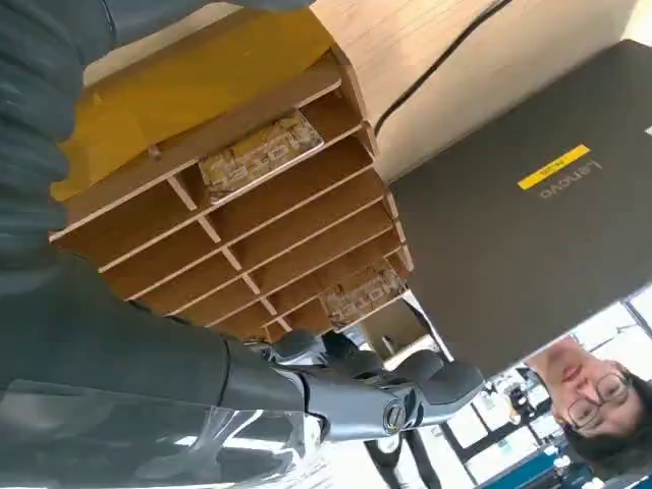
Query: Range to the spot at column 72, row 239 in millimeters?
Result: about 237 mm
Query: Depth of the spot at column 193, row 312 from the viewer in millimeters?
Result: about 280 mm
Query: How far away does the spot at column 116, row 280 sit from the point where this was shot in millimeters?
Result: about 250 mm
